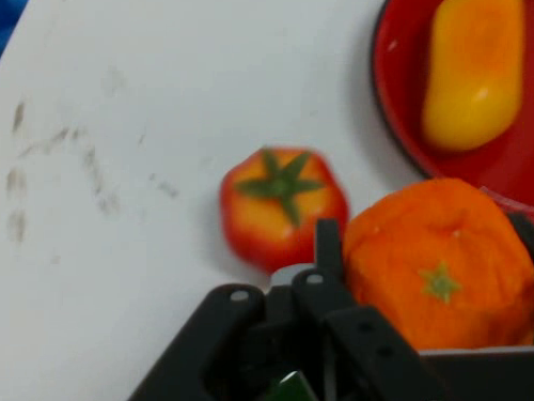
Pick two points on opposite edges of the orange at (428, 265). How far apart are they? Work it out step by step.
True size ≈ 4.6 cm
Edges: (346, 270), (531, 259)
Size in pixels = √((531 − 346)² + (270 − 259)²) = 185 px
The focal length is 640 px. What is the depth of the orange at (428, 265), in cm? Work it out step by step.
Depth = focal length × true size ÷ size in pixels = 640 × 4.6 ÷ 185 = 15.9 cm
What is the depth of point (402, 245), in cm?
16.6
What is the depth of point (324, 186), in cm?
34.0
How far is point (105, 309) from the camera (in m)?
0.368
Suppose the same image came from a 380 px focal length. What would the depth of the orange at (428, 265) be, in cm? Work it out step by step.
Depth = focal length × true size ÷ size in pixels = 380 × 4.6 ÷ 185 = 9.4 cm
